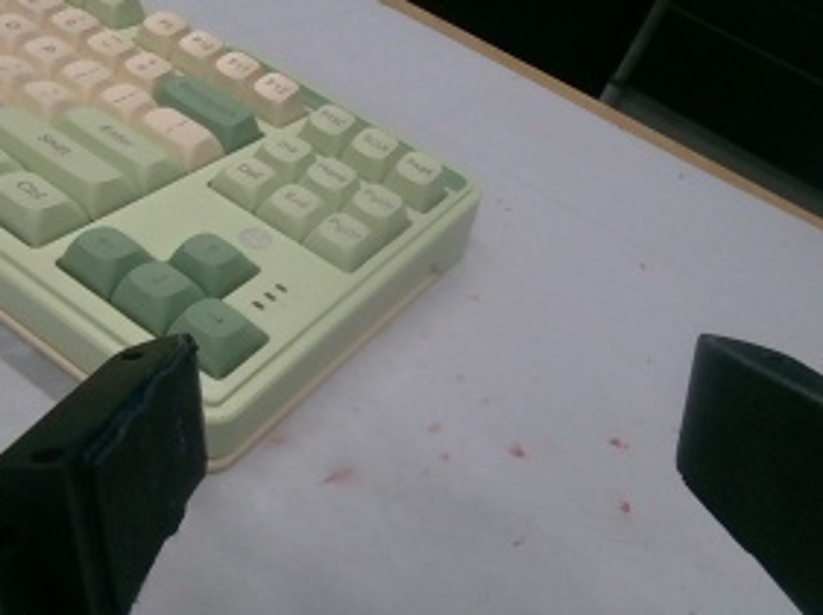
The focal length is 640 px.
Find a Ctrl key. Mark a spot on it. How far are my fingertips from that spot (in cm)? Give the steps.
Where the fingertips would meet: pixel (441, 388), depth ≈ 11.2 cm
Ctrl key: pixel (27, 203), depth ≈ 16.9 cm
Forward = object depth − fingertip depth = 16.9 − 11.2 = 5.7 cm
Right of the fingertips ≈ -10.6 cm
Down from the fingertips ≈ -4.6 cm
Distance = √(forward² + right² + down²) = √(5.7² + (-10.6)² + (-4.6)²) = 12.9 cm
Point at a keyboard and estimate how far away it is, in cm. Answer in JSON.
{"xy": [127, 180], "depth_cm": 18.9}
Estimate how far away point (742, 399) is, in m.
0.085
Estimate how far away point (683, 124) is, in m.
1.539
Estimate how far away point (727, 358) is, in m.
0.088
